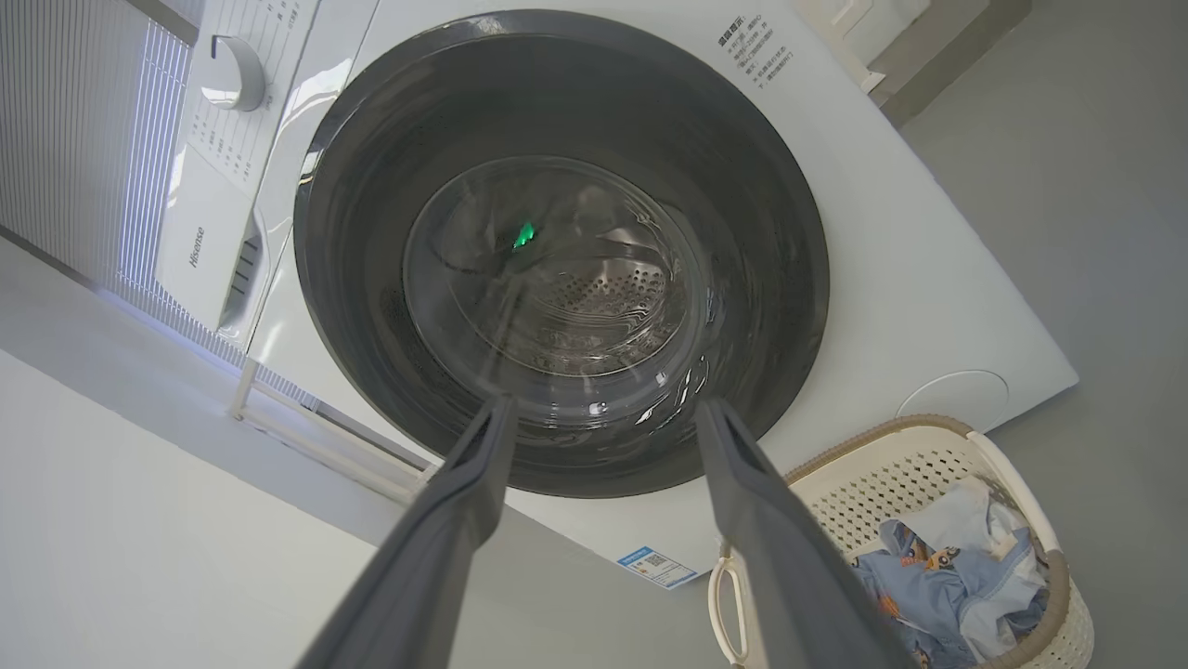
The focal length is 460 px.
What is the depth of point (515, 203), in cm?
39.7
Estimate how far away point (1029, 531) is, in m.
0.33
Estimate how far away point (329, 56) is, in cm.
32.0
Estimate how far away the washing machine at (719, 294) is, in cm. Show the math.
Real size ~ 79.3 cm
Edges: (173, 294), (1018, 294)
Apparent size = 1018 - 173 = 845 px
Distance = focal length * real size / apparent size = 460 * 79.3 / 845 = 43.2 cm
